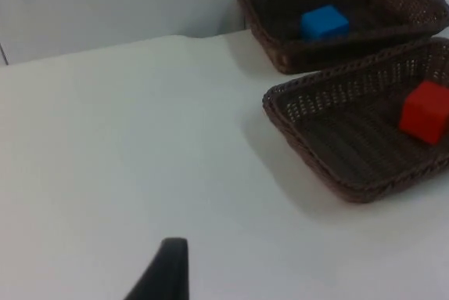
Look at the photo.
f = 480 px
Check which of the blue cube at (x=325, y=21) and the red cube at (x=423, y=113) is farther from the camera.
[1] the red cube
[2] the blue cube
[2] the blue cube

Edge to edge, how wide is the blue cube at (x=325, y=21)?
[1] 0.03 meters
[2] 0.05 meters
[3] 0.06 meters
[3] 0.06 meters

